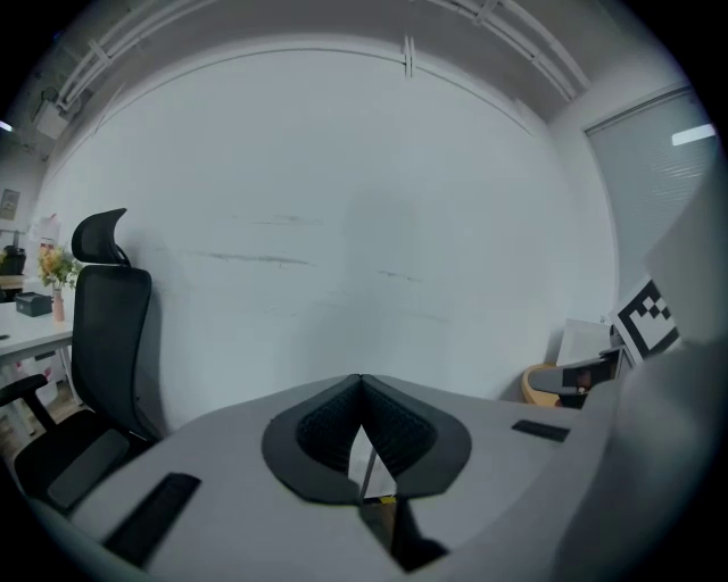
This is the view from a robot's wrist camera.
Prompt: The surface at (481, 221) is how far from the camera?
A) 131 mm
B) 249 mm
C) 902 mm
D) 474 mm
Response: D) 474 mm

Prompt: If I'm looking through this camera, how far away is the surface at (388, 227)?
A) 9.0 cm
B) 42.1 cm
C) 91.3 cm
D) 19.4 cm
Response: B) 42.1 cm

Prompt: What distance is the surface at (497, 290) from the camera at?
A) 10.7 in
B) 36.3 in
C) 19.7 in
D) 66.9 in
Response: C) 19.7 in

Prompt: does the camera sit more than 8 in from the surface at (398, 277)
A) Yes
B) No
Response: A) Yes

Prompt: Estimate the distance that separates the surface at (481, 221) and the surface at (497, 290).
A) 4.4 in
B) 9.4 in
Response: B) 9.4 in

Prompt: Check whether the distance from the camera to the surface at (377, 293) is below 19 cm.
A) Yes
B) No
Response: B) No

